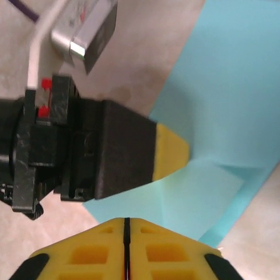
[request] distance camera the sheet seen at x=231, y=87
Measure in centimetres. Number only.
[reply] 16
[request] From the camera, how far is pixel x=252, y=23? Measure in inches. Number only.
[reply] 6
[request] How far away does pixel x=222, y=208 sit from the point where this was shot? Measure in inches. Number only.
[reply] 6
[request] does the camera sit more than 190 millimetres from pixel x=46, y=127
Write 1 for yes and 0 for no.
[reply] 0
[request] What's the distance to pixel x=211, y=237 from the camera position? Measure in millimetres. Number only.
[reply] 156
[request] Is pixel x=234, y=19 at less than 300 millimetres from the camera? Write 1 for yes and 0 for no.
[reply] 1
